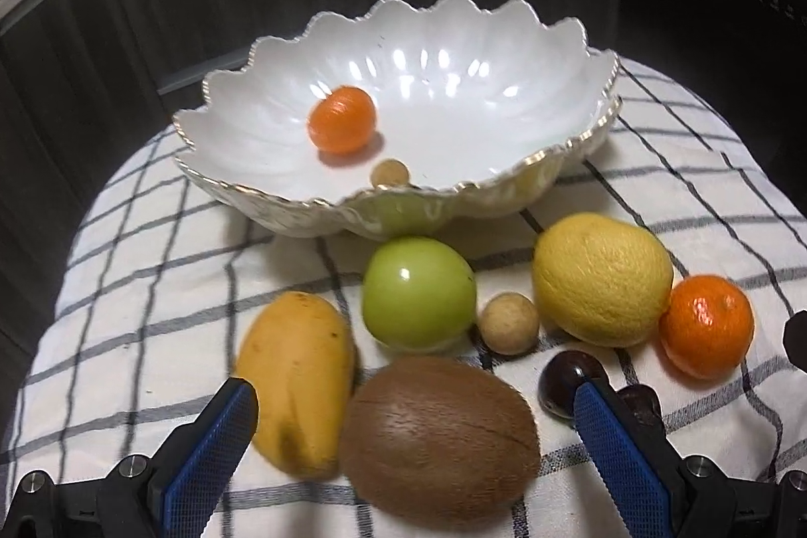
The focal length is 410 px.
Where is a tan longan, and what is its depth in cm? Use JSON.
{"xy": [509, 323], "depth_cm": 16.0}
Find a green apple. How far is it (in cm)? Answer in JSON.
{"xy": [419, 293], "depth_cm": 15.2}
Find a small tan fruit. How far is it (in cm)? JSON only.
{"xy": [389, 174], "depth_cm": 22.1}
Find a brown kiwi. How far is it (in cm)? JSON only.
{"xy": [441, 442], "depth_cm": 10.6}
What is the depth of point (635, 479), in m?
0.071
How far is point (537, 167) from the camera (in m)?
0.152
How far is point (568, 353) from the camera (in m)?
0.146
